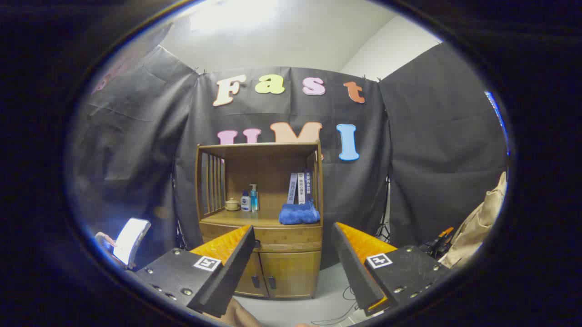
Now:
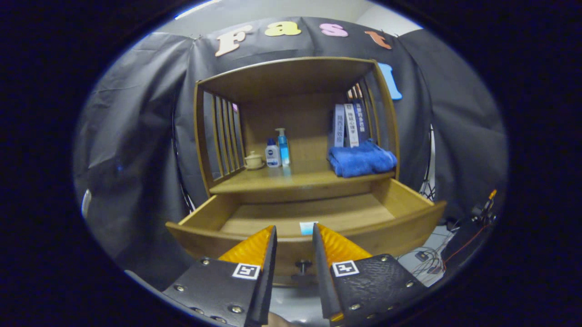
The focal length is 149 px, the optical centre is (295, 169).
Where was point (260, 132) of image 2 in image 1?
[239, 183]
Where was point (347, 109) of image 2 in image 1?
[299, 176]
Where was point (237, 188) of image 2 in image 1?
[218, 222]
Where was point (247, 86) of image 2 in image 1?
[233, 152]
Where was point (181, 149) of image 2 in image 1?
[178, 184]
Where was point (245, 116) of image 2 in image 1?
[229, 170]
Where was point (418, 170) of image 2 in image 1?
[370, 217]
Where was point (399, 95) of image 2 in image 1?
[356, 155]
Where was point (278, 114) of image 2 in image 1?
[254, 172]
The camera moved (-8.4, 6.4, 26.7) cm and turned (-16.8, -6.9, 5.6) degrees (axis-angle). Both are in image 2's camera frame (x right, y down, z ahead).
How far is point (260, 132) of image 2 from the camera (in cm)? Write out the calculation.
Same point in image 1: (239, 183)
Lens distortion: too large to triangulate
Depth ≈ 69.5 cm
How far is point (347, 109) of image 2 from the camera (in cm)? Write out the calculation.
Same point in image 1: (299, 176)
Lens distortion: too large to triangulate
Depth ≈ 48.9 cm
